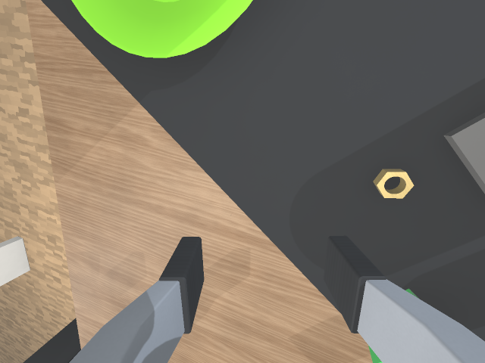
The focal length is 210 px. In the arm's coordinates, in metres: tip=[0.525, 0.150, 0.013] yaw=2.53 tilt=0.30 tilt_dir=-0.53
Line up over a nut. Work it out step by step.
Nut: pixel (398, 190)
Going straight down, the gripper lands at: (279, 213)
Error right in the image: about 0.071 m
Error up in the image: about 0.028 m
Image right, in the arm's axes = (cos(yaw), sin(yaw)) = (cos(2.53), sin(2.53)) = (-0.819, 0.574)
Image up, in the arm's axes = (-sin(yaw), cos(yaw)) = (-0.574, -0.819)
Move = error right * image right + error up * image up = 0.071 * (-0.819, 0.574) + 0.028 * (-0.574, -0.819) = (-0.074, 0.018) m
New position = tip + move = (0.525, 0.150) + (-0.074, 0.018) = (0.451, 0.168) m
Length of the move = sqrt((-0.074)^2 + 0.018^2) = 0.076 m
Lined up to begin with (within 0.02 m)? 0.076 >= 0.02, so no
